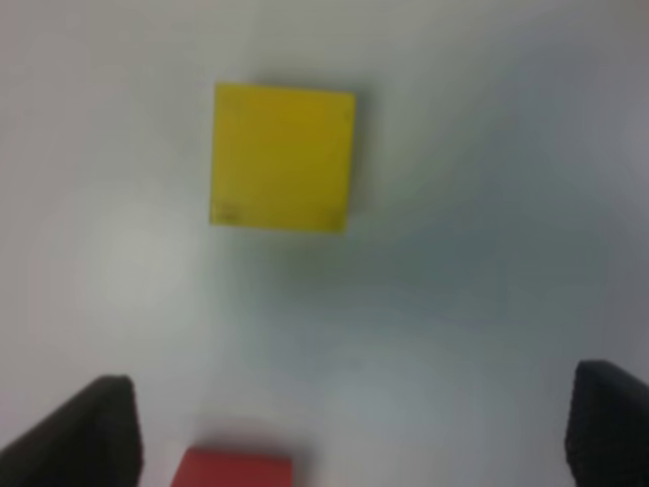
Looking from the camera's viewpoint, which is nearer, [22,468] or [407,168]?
[22,468]

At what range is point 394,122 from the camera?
0.713 feet

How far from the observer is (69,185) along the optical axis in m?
0.216

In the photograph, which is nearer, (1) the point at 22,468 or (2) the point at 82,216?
(1) the point at 22,468

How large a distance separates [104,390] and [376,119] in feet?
0.461

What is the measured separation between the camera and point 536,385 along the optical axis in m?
0.230

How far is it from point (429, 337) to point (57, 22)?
0.169m

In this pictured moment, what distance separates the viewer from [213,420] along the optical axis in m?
0.227

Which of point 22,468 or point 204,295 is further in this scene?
point 204,295

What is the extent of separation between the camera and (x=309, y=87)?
0.705 ft

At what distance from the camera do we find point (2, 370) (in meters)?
0.222

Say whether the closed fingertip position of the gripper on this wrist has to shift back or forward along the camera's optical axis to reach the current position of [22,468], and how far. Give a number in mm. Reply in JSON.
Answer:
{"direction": "back", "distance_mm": 35}

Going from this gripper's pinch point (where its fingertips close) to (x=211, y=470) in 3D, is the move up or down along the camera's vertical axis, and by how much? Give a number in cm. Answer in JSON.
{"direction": "down", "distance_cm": 4.9}

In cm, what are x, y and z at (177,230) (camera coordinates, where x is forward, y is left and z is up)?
(21.9, 5.3, 0.5)

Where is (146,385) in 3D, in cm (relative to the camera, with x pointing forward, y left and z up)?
(22.4, 6.5, -5.1)

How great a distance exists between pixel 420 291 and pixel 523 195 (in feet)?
0.165

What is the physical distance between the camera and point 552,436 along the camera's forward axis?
0.761 feet

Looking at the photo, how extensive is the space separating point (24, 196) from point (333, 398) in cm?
13.0

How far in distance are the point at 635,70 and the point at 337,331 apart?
5.49 inches

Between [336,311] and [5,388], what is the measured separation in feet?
0.397

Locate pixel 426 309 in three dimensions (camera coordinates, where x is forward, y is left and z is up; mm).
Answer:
(225, -36, -24)

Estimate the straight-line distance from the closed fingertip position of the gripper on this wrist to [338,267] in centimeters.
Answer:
10.4

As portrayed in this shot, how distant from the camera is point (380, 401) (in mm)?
228

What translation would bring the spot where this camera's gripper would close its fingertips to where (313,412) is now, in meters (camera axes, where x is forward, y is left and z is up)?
(0.108, 0.007, -0.032)

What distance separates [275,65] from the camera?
21.3cm
